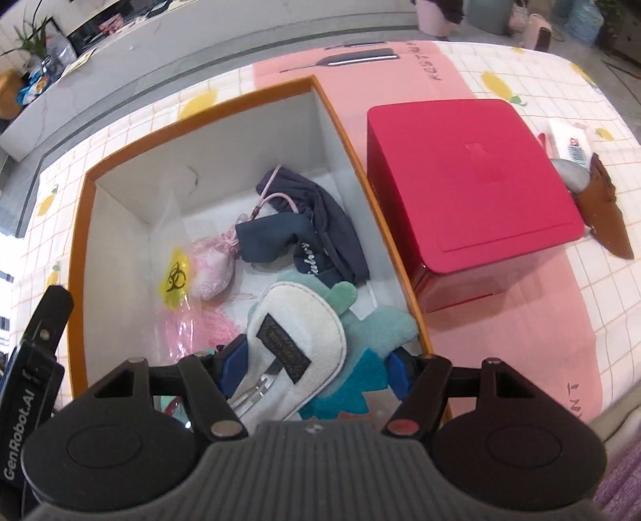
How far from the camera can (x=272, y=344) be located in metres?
0.118

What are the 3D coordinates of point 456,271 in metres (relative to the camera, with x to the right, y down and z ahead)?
(0.067, 0.001, 0.133)

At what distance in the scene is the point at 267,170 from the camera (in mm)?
268

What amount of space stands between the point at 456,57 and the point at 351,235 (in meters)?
0.376

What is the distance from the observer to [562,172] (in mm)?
239

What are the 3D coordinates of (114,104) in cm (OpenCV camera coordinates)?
(-106.7, -87.2, 113.0)

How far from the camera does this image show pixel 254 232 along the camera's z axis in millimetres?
235

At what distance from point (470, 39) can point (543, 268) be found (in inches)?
56.03

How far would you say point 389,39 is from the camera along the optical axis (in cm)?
99.3

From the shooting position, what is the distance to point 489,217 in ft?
0.463

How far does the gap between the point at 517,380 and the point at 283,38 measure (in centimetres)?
151.4

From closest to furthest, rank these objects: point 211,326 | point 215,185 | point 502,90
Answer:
point 211,326, point 215,185, point 502,90

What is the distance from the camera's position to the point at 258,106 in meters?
0.201

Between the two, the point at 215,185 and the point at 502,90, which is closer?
the point at 215,185

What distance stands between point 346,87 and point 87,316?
376mm

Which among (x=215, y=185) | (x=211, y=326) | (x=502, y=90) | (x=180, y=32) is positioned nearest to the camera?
(x=211, y=326)

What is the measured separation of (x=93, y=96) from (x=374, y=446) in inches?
77.56

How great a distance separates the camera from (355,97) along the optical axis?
328 mm

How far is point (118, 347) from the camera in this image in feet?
0.623

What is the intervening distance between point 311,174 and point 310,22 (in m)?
1.408

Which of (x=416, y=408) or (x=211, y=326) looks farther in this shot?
(x=211, y=326)

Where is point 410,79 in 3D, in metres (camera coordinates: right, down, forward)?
(0.126, -0.258, 0.333)
